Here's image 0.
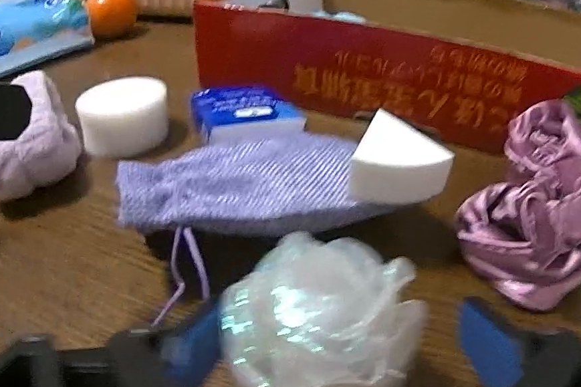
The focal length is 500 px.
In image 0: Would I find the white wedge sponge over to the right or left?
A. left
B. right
B
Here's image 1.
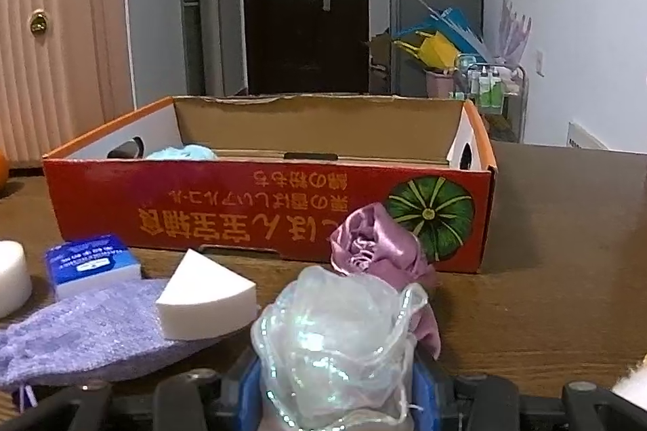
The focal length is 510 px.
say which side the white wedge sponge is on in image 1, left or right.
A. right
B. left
B
